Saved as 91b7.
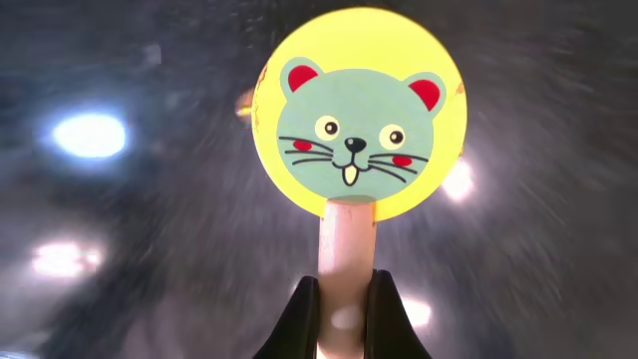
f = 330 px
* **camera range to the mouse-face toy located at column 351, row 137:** 0.066m.
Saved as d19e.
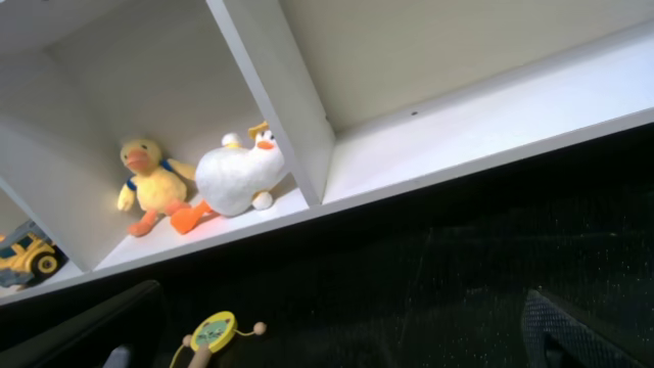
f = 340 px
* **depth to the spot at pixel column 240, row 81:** 0.432m.
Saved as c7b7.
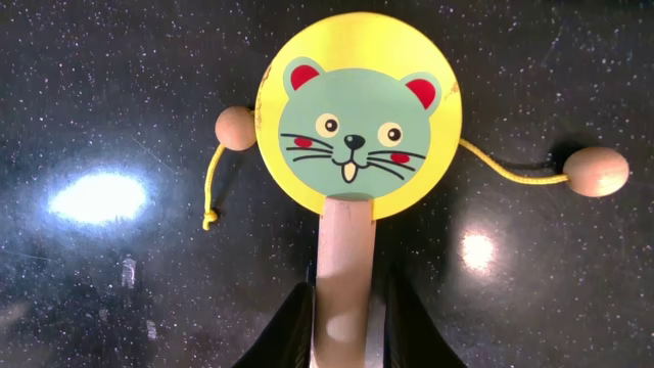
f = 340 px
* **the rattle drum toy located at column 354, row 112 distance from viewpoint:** 0.070m.
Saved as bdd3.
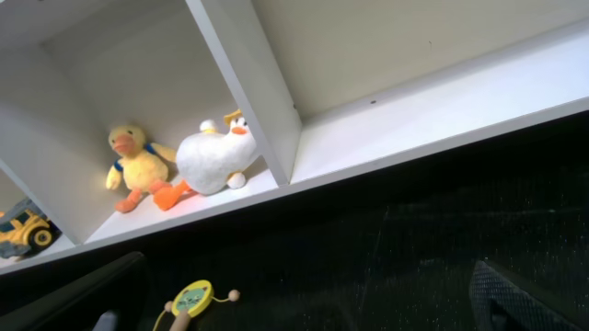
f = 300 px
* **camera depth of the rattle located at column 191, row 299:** 0.342m.
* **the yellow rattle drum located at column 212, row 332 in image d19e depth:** 0.343m.
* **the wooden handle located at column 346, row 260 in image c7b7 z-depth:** 0.077m.
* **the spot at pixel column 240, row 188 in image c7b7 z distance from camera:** 0.098m.
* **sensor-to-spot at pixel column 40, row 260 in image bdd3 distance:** 0.439m.
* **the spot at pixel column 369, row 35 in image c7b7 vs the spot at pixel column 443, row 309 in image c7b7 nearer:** The spot at pixel column 369, row 35 in image c7b7.
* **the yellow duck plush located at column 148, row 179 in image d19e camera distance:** 0.448m.
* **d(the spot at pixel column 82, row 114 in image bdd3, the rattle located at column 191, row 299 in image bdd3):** 0.340m.
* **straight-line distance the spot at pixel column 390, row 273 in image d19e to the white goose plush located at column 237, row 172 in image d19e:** 0.186m.
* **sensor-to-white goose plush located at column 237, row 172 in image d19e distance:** 0.344m.
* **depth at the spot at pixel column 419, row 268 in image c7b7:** 0.095m.
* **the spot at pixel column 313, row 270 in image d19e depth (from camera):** 0.389m.
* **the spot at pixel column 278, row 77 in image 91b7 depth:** 0.066m.
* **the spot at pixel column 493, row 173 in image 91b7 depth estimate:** 0.169m.
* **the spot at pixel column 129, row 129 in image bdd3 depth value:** 0.450m.
